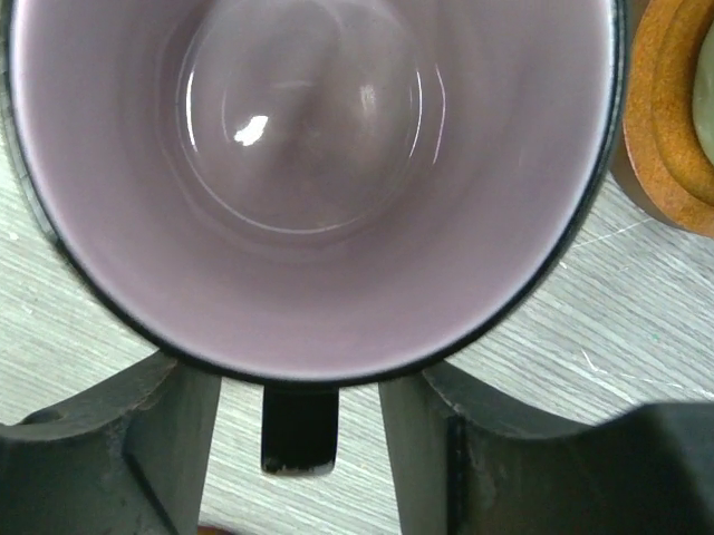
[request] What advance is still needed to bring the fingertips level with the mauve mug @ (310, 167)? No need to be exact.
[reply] 4 cm
